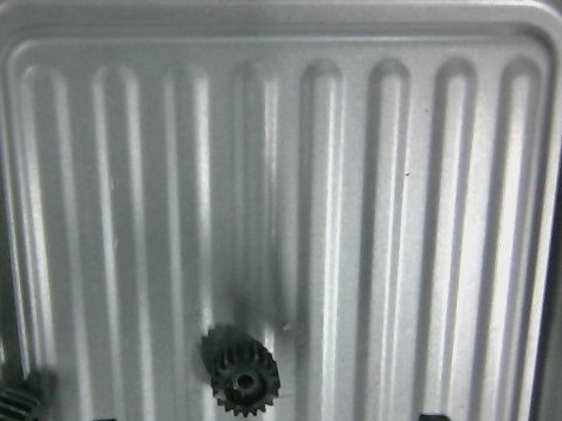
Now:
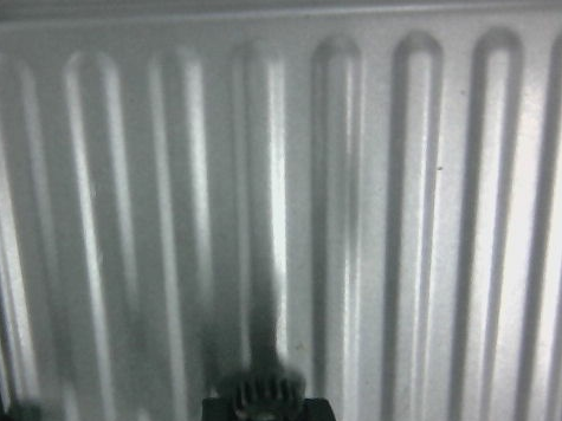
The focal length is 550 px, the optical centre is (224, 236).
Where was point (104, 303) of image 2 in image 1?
[117, 283]
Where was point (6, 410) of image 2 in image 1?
[26, 377]
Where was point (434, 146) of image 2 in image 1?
[403, 155]
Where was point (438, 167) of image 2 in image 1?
[405, 173]
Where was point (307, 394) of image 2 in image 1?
[290, 368]
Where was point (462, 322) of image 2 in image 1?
[425, 308]
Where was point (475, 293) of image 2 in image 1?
[436, 283]
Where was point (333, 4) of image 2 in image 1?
[319, 33]
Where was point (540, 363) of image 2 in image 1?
[492, 347]
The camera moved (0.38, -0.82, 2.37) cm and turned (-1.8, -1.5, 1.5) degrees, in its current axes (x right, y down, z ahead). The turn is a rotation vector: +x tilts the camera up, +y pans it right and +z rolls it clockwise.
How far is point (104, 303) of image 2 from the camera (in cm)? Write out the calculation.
Match in image 1: (117, 283)
Lens distortion: small
Without the rotation = (117, 283) rotated by (1.8, 1.5, -1.5) degrees = (133, 268)
Disparity in y = 268 - 303 = -35 px
Pixels from centre = 268 - 236 = 32 px
Depth = (focal length · move down - pixels from centre · move ahead) / disparity = (550 · (-0.82) - 32 · 2.37) / (-35) = (-451 - 75.84) / (-35) = -526.84 / (-35) = 15.1 cm
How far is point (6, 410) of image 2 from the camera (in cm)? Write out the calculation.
Match in image 1: (26, 377)
Lens distortion: small
Without the rotation = (26, 377) rotated by (1.8, 1.5, -1.5) degrees = (47, 362)
Disparity in y = 362 - 410 = -48 px
Pixels from centre = 362 - 236 = 126 px
Depth = (focal length · move down - pixels from centre · move ahead) / disparity = (550 · (-0.82) - 126 · 2.37) / (-48) = (-451 - 298.62) / (-48) = -749.62 / (-48) = 15.6 cm
